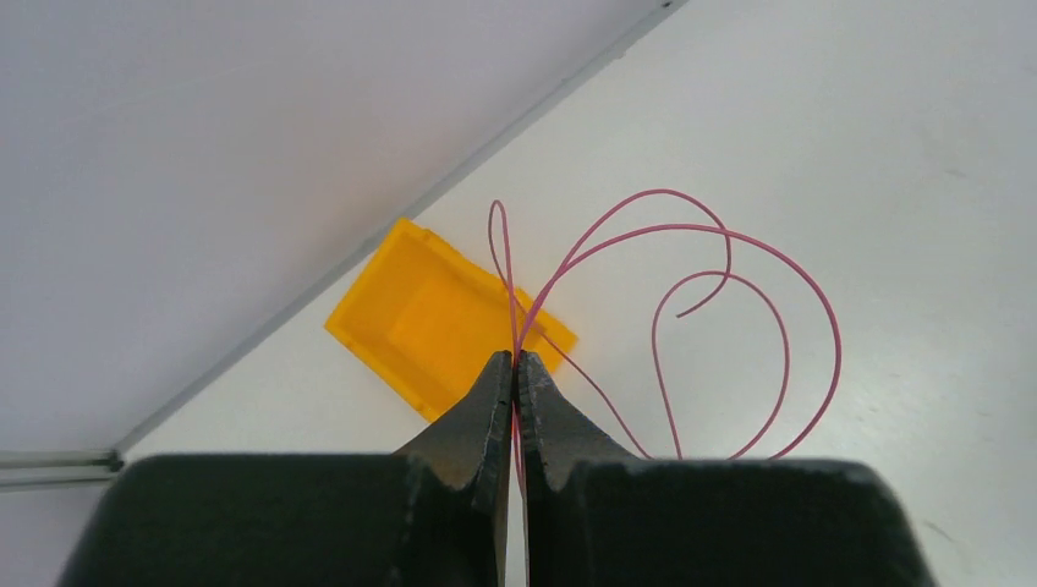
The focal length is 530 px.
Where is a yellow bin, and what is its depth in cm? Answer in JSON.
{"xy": [420, 318], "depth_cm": 52.5}
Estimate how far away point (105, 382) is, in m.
0.54
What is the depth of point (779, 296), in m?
0.42
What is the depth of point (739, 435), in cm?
40.8
